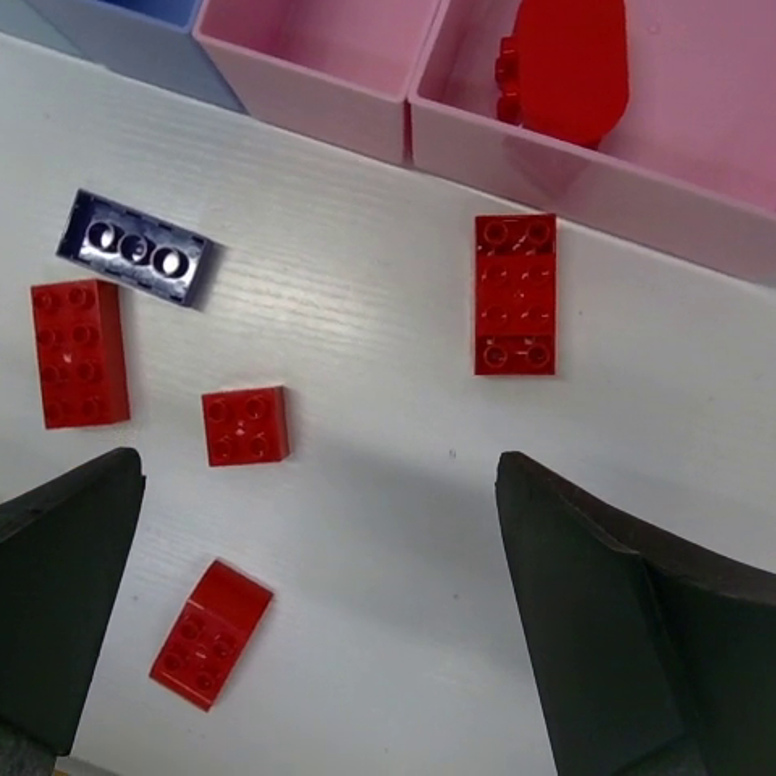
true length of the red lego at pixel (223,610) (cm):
5.7
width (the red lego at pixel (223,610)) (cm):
3.0
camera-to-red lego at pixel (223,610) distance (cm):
27.1
